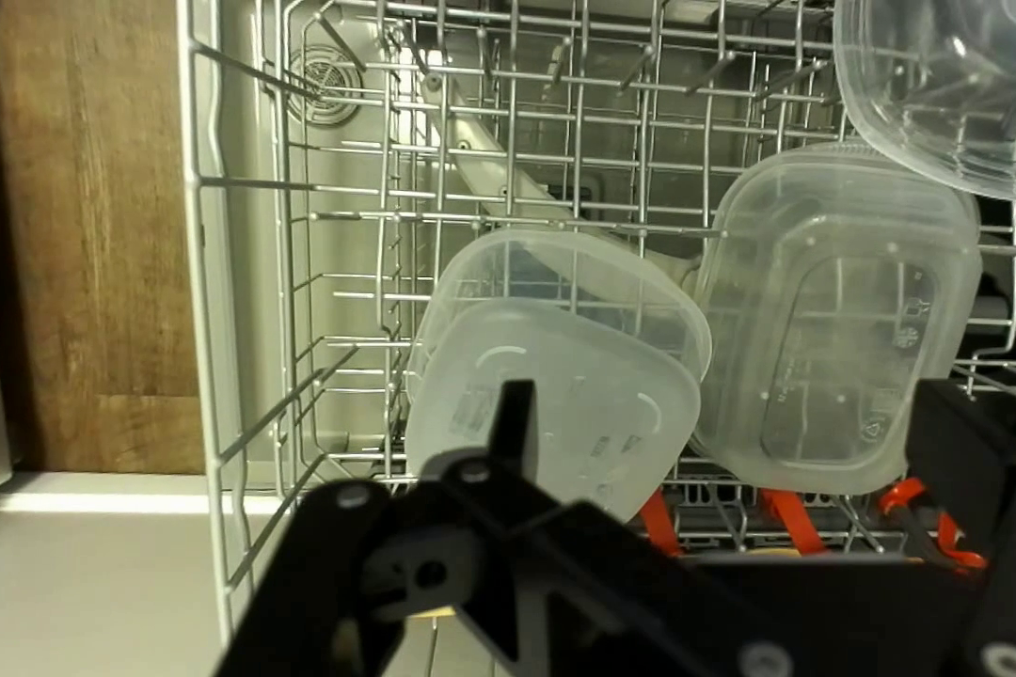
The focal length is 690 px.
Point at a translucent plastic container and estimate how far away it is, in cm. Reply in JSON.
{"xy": [840, 275], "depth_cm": 39.2}
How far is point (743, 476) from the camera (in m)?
0.427
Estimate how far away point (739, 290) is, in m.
0.397
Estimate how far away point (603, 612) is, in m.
0.081
